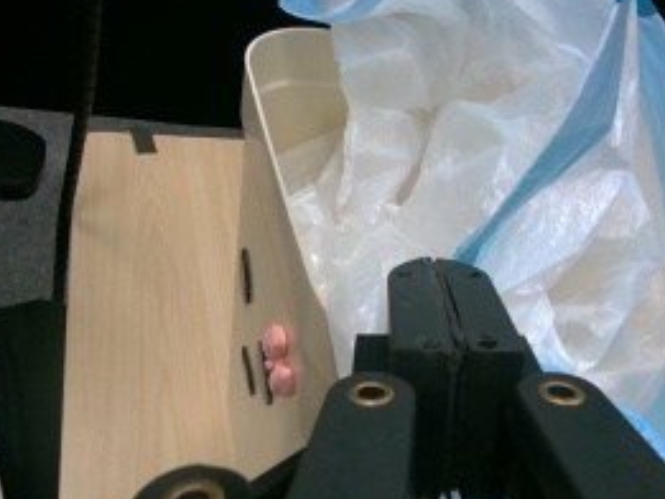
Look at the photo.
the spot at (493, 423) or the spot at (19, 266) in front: The spot at (493, 423).
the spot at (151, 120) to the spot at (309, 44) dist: 1.268 m.
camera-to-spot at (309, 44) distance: 0.227 m.
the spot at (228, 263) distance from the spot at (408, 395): 0.469 m.
